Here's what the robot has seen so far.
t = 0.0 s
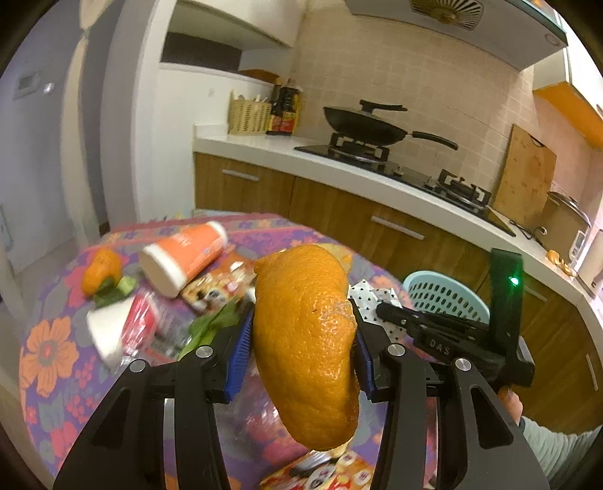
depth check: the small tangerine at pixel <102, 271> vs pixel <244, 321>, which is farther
small tangerine at pixel <102, 271>
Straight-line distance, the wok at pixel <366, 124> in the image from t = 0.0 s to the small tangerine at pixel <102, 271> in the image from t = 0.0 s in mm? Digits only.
751
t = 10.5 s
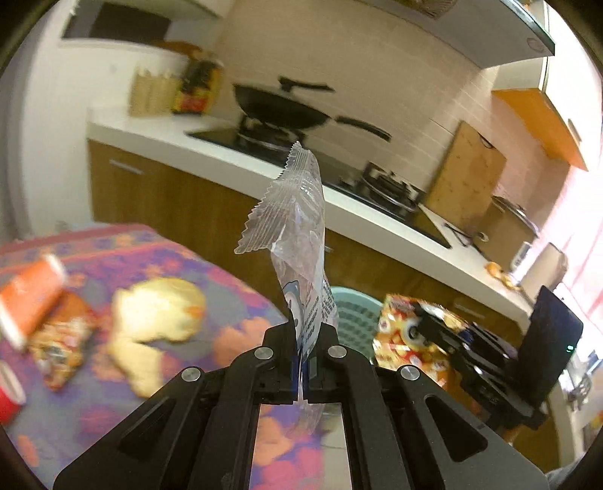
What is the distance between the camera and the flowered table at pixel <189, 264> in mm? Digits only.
304
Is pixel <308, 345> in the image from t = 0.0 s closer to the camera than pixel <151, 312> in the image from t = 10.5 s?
Yes
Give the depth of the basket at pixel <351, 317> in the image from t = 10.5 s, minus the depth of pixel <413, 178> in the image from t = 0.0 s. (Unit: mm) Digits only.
-95
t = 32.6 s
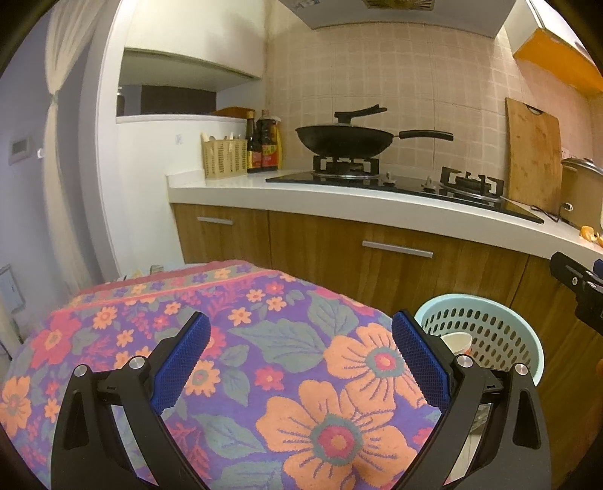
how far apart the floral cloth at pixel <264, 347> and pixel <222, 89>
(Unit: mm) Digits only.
1365
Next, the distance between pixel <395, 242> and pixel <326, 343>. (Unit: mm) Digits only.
276
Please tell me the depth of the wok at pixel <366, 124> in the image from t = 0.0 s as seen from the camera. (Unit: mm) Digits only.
637
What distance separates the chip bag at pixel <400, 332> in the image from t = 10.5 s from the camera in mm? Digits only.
181
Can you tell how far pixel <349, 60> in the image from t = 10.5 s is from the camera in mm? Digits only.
691
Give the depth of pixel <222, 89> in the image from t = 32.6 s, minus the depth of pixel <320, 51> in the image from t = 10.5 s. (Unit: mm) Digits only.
354
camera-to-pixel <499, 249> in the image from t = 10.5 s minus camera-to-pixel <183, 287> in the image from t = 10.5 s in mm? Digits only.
364
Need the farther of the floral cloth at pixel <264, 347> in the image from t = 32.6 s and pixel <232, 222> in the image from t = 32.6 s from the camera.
pixel <232, 222> in the image from t = 32.6 s
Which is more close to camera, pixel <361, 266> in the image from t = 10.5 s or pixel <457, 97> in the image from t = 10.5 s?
pixel <361, 266> in the image from t = 10.5 s
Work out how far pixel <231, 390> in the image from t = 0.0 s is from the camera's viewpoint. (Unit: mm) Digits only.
64
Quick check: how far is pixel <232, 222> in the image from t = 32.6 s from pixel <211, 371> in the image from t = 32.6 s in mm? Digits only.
449
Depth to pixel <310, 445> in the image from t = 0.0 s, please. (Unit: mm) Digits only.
75
